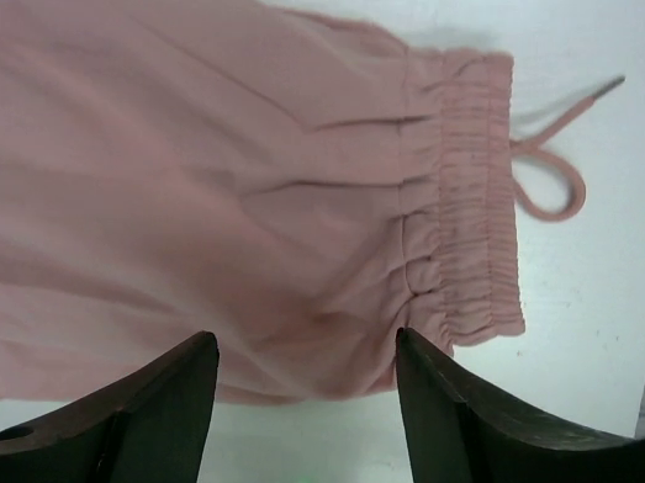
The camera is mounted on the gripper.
Give the horizontal offset in the image from the fingertips to the gathered waist at (469, 200). I need it in centimeters. Round it. Tell me briefly.
About 6 centimeters right.

Right or left: which way to slide the gripper toward the drawstring at (549, 181)? Tell me briefly.
Looks like right.

How much more must the gripper move forward for its fingers to be level with the drawstring at (549, 181), in centimeters? Round it. Tell me briefly.
11 centimeters or so.

